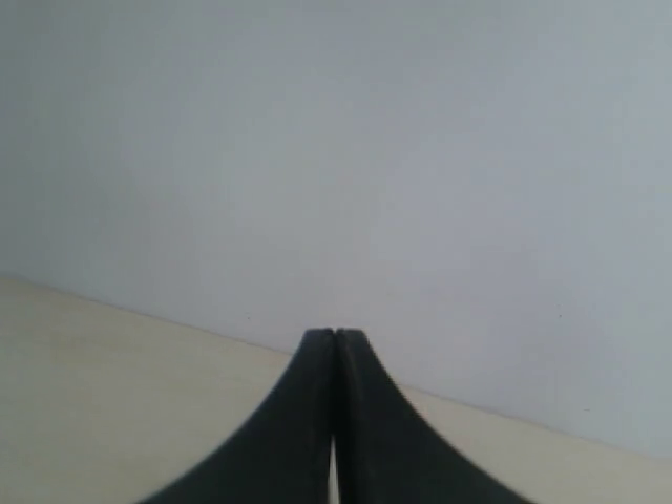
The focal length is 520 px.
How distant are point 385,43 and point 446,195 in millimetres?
200

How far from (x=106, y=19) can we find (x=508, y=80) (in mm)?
470

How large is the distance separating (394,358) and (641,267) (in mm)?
351

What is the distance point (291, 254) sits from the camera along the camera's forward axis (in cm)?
67.7

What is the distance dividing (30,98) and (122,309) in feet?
0.925

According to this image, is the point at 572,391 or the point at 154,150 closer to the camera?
the point at 154,150

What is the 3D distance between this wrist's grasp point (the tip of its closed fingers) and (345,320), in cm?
59.4

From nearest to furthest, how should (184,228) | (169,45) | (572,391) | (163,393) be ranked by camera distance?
(163,393) → (169,45) → (184,228) → (572,391)

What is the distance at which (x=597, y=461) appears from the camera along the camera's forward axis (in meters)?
0.703

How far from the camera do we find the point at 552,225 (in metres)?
0.674

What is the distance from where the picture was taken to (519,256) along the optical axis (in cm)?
68.6

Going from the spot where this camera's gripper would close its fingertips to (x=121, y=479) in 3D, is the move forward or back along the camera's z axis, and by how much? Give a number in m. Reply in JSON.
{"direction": "forward", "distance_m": 0.295}

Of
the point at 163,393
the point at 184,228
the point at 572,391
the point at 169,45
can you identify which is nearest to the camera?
the point at 163,393

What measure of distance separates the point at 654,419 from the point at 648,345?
12.2 cm

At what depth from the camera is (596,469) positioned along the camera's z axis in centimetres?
67.9

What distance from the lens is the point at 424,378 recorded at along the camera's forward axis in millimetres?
733

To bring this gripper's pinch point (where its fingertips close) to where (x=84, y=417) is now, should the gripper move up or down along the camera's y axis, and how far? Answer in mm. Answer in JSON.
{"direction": "down", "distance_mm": 137}

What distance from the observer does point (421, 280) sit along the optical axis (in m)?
0.692

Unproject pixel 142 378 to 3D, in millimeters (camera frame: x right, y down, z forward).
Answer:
(-204, 159, 554)

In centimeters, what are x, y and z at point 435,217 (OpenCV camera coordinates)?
(13.1, -1.4, 66.7)

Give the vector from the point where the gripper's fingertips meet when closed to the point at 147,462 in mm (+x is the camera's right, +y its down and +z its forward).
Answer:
(-159, 165, 321)

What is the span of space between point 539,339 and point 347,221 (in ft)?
1.044

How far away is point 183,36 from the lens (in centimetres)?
59.8

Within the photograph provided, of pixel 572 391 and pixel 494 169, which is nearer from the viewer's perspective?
pixel 494 169

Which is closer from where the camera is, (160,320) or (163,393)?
(163,393)

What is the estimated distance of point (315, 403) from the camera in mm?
84

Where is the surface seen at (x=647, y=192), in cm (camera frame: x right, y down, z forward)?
(40.0, -4.6, 66.6)
